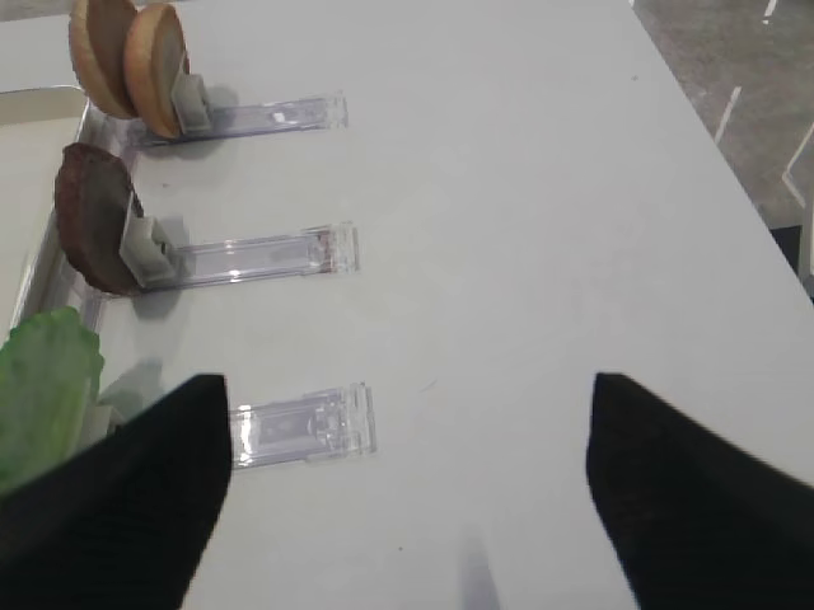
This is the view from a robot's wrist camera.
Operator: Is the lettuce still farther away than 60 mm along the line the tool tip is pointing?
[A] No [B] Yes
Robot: [B] Yes
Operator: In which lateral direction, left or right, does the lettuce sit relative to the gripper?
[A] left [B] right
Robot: [A] left
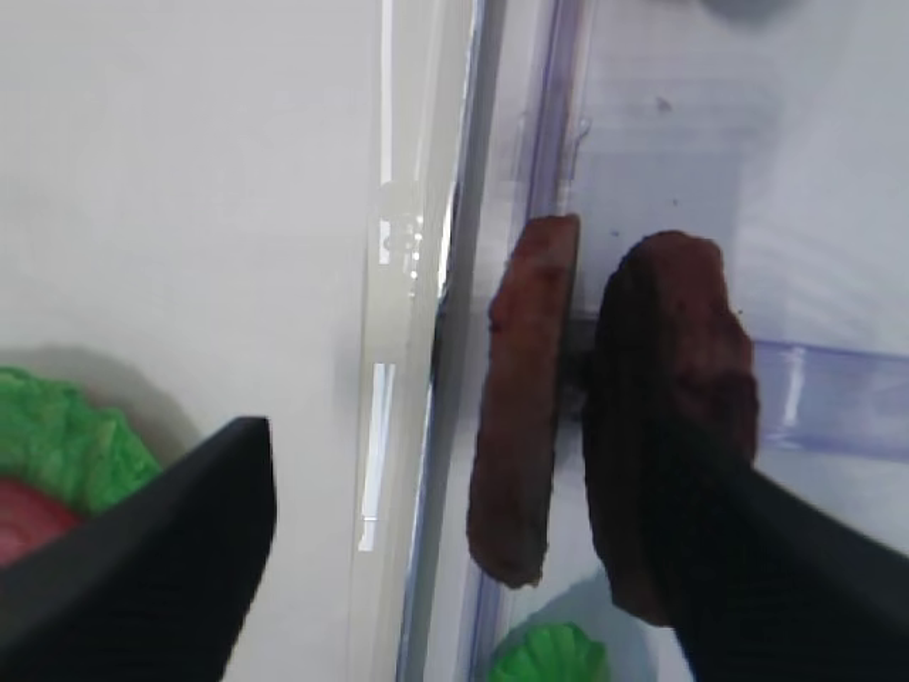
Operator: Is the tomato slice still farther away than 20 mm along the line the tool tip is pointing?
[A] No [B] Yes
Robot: [B] Yes
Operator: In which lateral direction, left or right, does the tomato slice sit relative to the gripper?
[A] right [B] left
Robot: [B] left
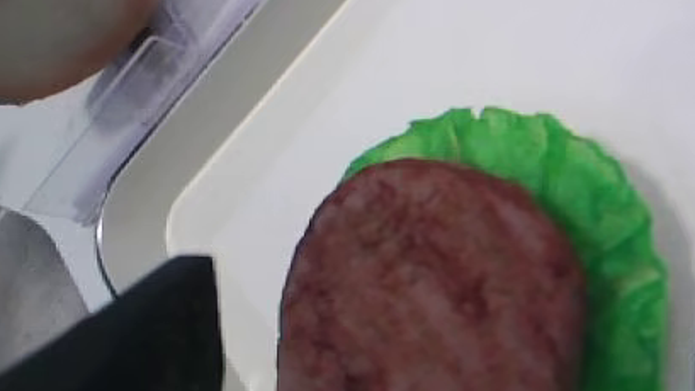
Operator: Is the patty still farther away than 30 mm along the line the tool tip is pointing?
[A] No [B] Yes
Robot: [B] Yes
